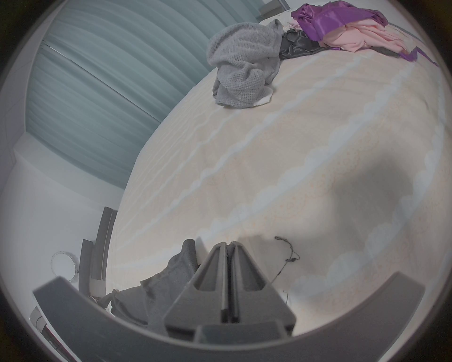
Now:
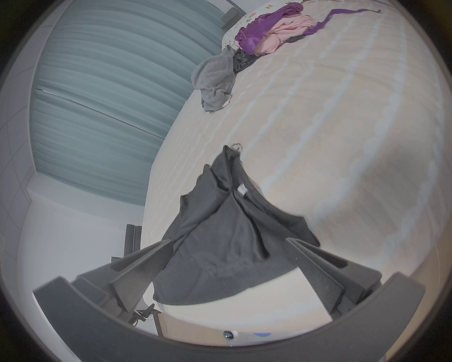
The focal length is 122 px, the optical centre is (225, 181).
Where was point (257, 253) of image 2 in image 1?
out of view
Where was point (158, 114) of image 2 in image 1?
[161, 95]
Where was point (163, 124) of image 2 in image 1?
[165, 107]
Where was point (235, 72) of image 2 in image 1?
[281, 57]
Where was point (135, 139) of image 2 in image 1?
[129, 117]
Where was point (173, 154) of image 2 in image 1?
[159, 153]
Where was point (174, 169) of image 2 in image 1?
[152, 180]
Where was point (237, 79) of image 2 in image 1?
[283, 68]
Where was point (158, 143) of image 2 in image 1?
[154, 128]
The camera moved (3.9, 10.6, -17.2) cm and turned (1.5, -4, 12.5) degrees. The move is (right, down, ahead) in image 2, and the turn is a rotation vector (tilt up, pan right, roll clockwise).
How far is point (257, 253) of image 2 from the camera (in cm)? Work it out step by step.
Same point in image 1: out of view, so can't triangulate
Estimated depth ≈ 12.7 cm
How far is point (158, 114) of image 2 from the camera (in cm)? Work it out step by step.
Same point in image 1: (161, 95)
Lens distortion: too large to triangulate
Estimated depth ≈ 128.7 cm
